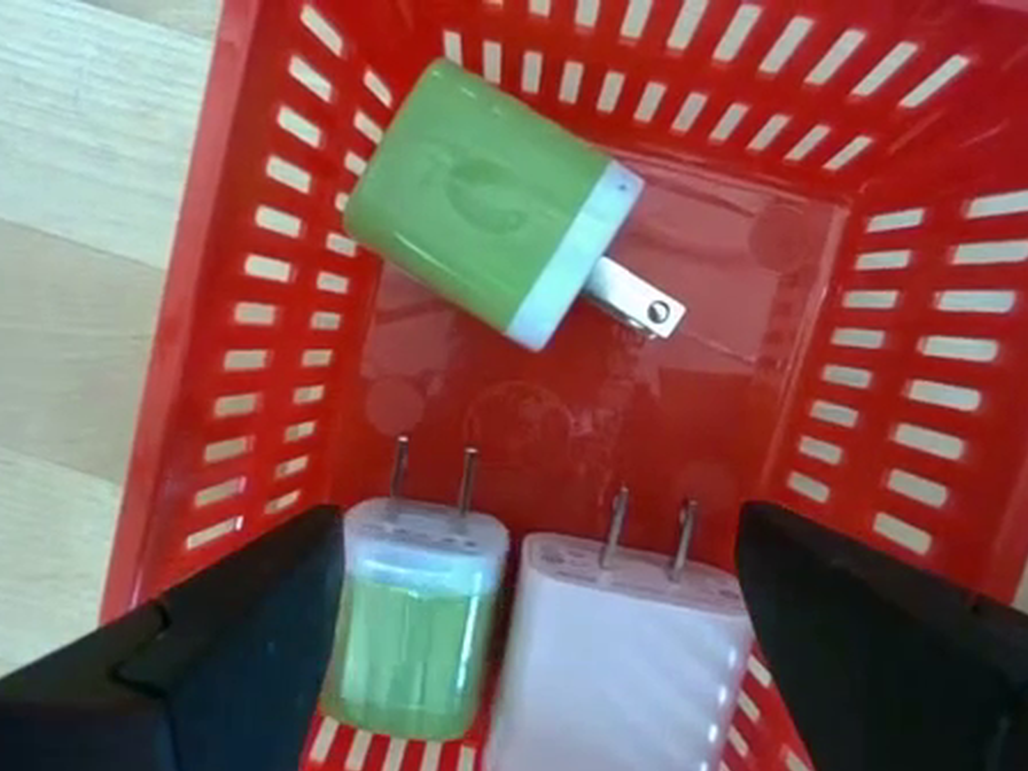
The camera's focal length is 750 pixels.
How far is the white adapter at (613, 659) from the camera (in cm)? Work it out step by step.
Actual span ≈ 3.8 cm
Endpoints: (507, 640), (740, 683)
Span in the image = √((740 − 507)² + (683 − 640)²) = 237 px
Distance from the camera = focal length × actual span / span in the image = 750 × 3.8 / 237 = 12.0 cm
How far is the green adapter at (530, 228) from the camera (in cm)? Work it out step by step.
Actual span ≈ 3.0 cm
Endpoints: (477, 314), (584, 143)
Span in the image = √((584 − 477)² + (314 − 143)²) = 202 px
Distance from the camera = focal length × actual span / span in the image = 750 × 3.0 / 202 = 11.1 cm
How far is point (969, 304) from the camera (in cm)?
10.6
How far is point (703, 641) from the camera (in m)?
0.120
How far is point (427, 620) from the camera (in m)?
0.122
